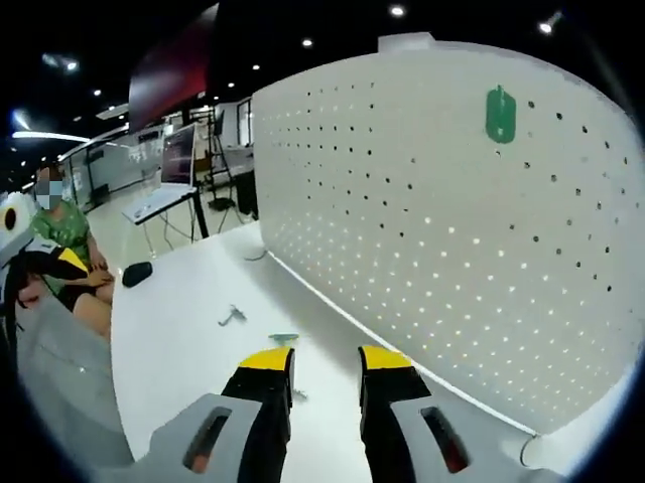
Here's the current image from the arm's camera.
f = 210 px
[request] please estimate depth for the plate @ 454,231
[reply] about 16.7 centimetres
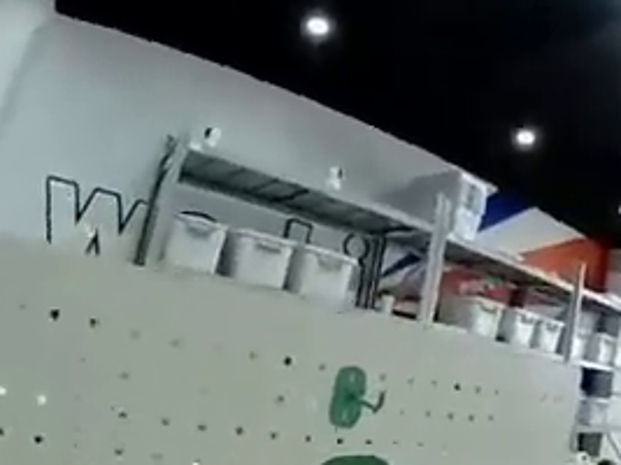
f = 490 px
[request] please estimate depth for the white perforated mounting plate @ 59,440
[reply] about 25.0 centimetres
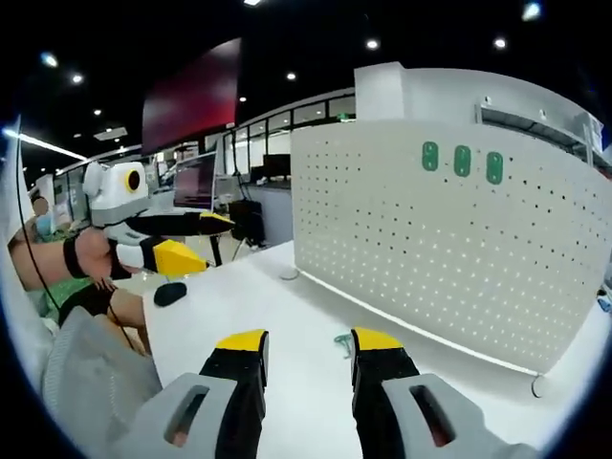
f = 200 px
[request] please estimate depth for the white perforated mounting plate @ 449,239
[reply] about 25.2 centimetres
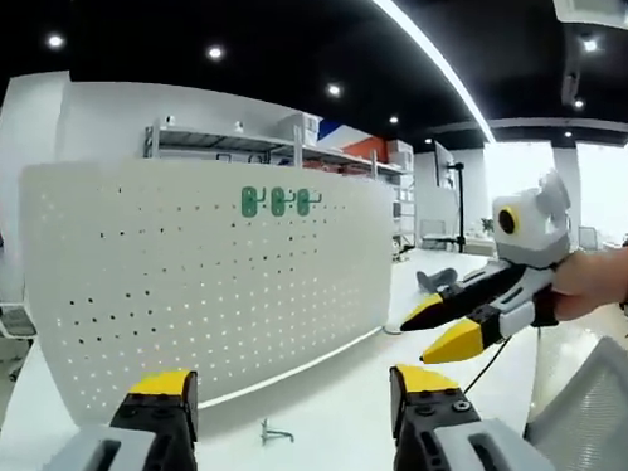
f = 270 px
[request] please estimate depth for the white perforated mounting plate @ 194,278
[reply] about 32.2 centimetres
